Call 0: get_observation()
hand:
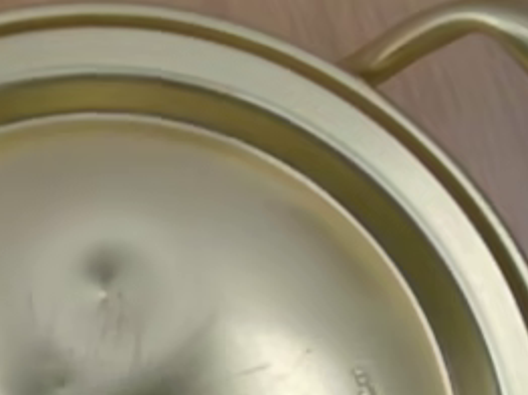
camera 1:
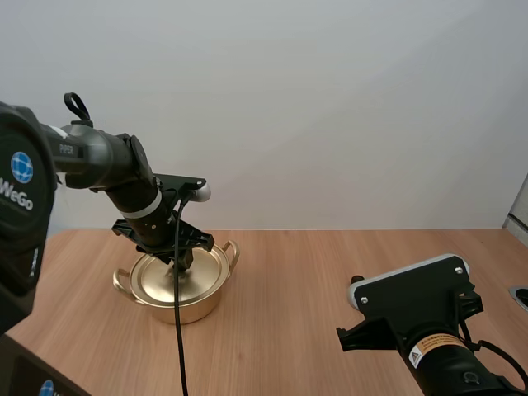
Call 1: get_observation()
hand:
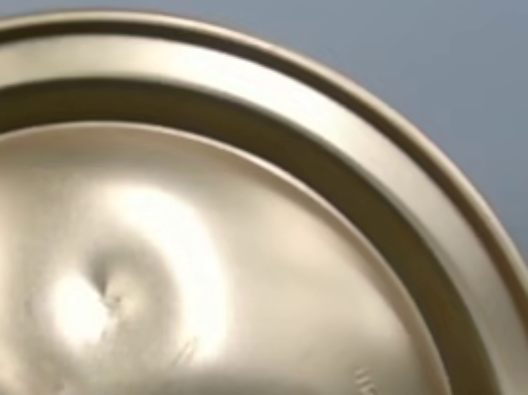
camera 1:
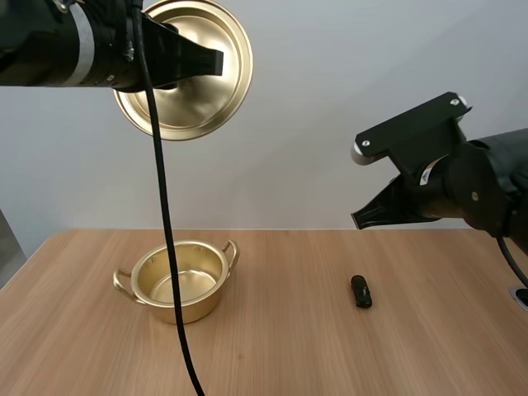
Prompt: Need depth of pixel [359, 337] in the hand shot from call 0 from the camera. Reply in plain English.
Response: Somewhere near 5.9 inches.

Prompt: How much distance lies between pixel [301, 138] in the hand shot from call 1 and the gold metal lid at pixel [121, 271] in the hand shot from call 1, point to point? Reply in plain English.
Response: Best guess: 1.7 inches.

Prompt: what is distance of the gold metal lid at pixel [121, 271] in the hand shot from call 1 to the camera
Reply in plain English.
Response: I'd estimate 5.8 inches.

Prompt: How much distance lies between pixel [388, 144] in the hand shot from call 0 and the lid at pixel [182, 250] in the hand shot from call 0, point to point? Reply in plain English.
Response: roughly 1.7 inches

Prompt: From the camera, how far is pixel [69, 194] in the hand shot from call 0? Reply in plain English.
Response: The camera is 5.7 inches from pixel [69, 194] in the hand shot from call 0.

